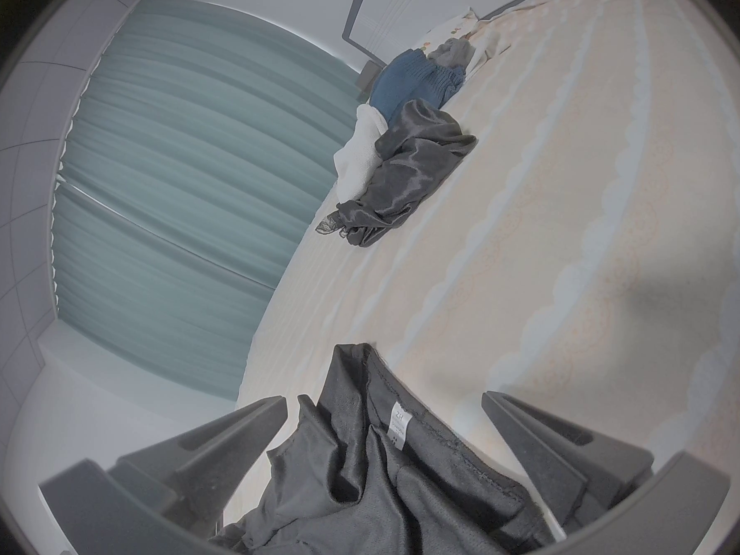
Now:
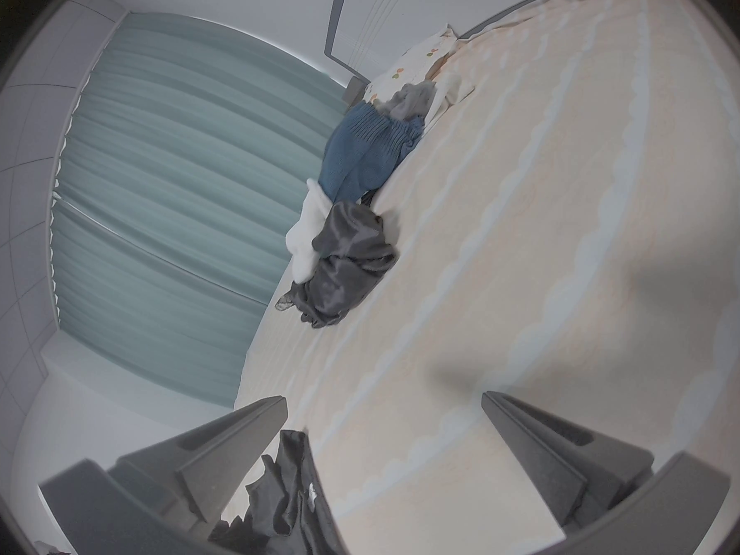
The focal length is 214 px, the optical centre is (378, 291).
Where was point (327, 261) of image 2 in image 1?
[398, 152]
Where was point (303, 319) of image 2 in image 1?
[350, 240]
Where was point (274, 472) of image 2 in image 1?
[319, 417]
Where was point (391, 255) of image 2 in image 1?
[471, 138]
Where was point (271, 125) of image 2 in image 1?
[285, 107]
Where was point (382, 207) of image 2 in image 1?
hidden
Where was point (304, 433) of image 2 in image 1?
[369, 347]
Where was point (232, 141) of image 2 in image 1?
[246, 122]
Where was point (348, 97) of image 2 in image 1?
[361, 82]
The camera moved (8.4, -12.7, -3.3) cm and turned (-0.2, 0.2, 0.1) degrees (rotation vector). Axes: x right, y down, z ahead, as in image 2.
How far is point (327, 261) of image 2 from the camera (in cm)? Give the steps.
In image 1: (398, 152)
Lens distortion: too large to triangulate
Depth by eye ≈ 26.5 cm
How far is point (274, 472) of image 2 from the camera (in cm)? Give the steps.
In image 1: (319, 417)
Lens distortion: too large to triangulate
Depth by eye ≈ 22.4 cm
